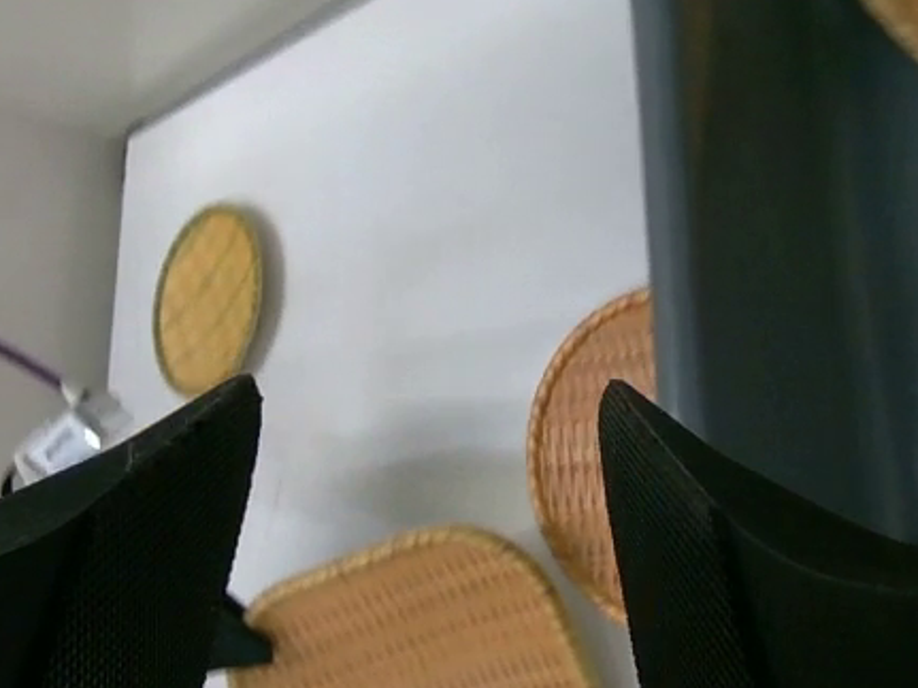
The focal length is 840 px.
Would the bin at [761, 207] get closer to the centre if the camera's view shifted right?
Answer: Yes.
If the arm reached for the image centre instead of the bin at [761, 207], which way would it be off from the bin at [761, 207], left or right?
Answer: Left.
